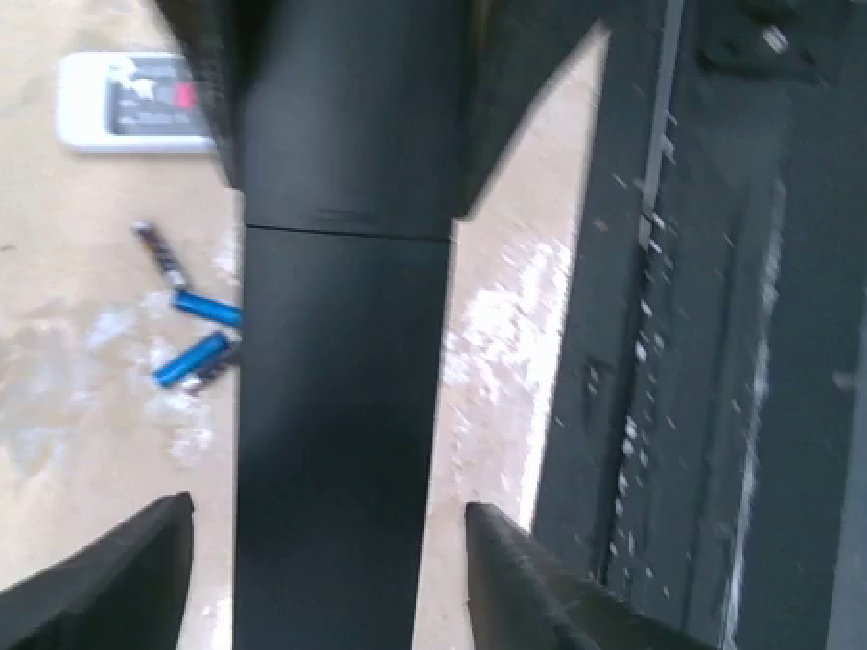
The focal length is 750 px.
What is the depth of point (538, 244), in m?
0.40
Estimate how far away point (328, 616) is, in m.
0.15
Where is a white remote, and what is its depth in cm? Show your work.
Position in the image: (121, 100)
Endpoints: (134, 52), (134, 152)
Apparent size = 152 − 52 = 100 px
True size ≈ 5.5 cm
Distance = focal length × true size ÷ apparent size = 750 × 5.5 ÷ 100 = 41.2 cm
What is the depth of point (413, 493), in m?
0.14
